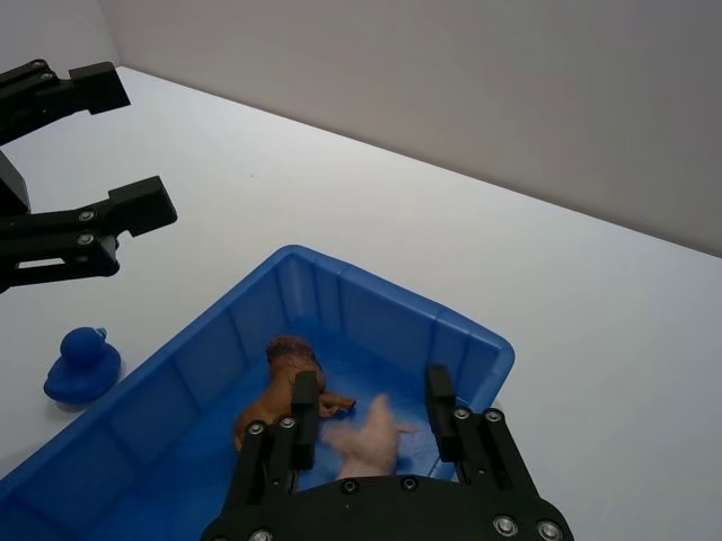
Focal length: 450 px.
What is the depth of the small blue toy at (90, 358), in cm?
30.4
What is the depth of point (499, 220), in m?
0.453
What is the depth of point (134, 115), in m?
0.632
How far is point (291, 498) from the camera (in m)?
0.111
